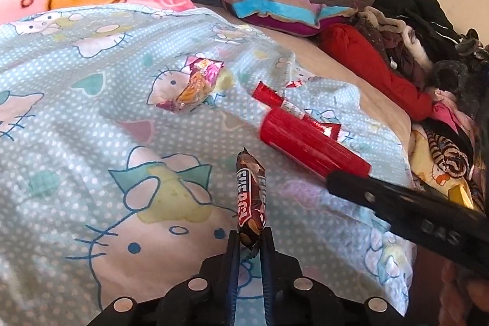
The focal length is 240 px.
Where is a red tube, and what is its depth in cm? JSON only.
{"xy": [306, 146], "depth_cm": 18.1}
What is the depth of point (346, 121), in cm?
31.4
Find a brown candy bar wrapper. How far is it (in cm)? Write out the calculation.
Pixel: (250, 202)
Edge pixels: (237, 198), (265, 198)
Size in pixels = 265 - 237 = 28 px
True size ≈ 1.5 cm
Distance = focal length * true size / size in pixels = 240 * 1.5 / 28 = 12.9 cm
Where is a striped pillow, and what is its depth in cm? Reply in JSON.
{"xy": [270, 7], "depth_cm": 56.3}
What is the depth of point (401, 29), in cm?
68.6
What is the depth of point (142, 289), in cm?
9.5
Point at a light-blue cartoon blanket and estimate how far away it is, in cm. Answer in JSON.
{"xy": [52, 151], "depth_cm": 11.8}
